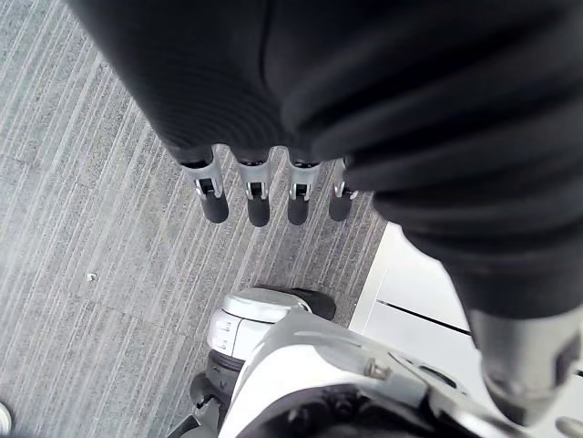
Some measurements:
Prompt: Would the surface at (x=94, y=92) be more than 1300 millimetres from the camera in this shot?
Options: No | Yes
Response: No

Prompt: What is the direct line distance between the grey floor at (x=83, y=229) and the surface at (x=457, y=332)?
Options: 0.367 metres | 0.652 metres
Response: 0.652 metres

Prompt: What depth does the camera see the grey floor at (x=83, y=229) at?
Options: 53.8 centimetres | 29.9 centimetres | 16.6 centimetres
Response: 53.8 centimetres

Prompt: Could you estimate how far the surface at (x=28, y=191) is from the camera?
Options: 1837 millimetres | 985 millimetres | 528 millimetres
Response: 528 millimetres

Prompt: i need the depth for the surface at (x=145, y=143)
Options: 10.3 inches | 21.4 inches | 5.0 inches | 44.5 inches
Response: 21.4 inches

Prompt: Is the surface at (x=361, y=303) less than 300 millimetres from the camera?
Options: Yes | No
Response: No

